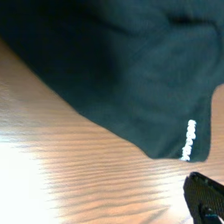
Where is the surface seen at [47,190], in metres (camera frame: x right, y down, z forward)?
(-0.051, 0.062, 0.154)

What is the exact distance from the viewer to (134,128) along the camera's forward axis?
196 millimetres

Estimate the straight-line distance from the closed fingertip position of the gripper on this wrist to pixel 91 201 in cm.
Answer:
9.9

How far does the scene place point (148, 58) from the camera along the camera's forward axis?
0.19 meters

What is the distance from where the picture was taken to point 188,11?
0.680ft

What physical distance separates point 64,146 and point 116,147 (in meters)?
0.05

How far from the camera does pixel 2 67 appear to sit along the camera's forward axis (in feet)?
0.40

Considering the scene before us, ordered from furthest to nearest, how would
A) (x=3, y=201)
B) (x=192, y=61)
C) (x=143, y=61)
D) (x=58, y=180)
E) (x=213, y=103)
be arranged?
(x=213, y=103), (x=192, y=61), (x=143, y=61), (x=58, y=180), (x=3, y=201)

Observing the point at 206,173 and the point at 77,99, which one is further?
the point at 206,173

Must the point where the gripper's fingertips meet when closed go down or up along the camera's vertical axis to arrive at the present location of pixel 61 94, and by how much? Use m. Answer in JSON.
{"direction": "up", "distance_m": 0.047}

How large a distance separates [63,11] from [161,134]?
0.494 ft

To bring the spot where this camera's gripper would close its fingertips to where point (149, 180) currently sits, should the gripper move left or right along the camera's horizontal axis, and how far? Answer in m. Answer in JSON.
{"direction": "right", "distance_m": 0.051}

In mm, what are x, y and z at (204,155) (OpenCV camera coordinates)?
(117, 56, 272)

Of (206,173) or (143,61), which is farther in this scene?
(206,173)

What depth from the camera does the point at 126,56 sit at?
17.5 cm

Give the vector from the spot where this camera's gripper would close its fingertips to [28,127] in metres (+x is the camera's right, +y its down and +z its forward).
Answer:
(-0.048, -0.023, 0.044)

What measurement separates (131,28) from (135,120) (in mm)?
82

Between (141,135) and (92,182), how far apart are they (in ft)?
0.21

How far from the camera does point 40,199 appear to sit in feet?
0.50

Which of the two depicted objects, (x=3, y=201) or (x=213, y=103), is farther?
(x=213, y=103)

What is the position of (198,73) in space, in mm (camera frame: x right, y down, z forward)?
(95, -43, 236)

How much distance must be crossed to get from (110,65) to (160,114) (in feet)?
0.26

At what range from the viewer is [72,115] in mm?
157

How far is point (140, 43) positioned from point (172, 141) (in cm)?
11.3

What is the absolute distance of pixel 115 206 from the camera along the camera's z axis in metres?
0.20

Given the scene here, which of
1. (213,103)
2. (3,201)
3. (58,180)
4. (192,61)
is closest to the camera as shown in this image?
(3,201)

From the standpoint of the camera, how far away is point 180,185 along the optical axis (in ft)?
0.84
